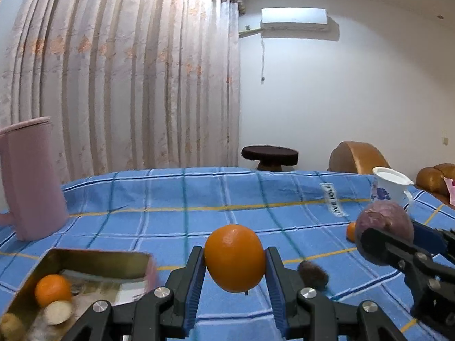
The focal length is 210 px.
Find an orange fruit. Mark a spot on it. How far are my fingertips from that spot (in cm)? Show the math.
Where the fingertips would meet: at (232, 253), depth ≈ 13.1 cm
Orange fruit: at (233, 250), depth ≈ 10.7 cm
Forward = object depth - fingertip depth = 10.7 - 13.1 = -2.4 cm
Right of the fingertips ≈ 0.1 cm
Down from the fingertips ≈ -0.8 cm
Straight-line distance = √(forward² + right² + down²) = √((-2.4)² + 0.1² + (-0.8)²) = 2.5 cm
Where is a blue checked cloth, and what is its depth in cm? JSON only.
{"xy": [162, 213], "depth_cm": 37.2}
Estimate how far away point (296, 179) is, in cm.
43.8
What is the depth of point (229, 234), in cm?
11.3
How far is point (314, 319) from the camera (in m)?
0.061
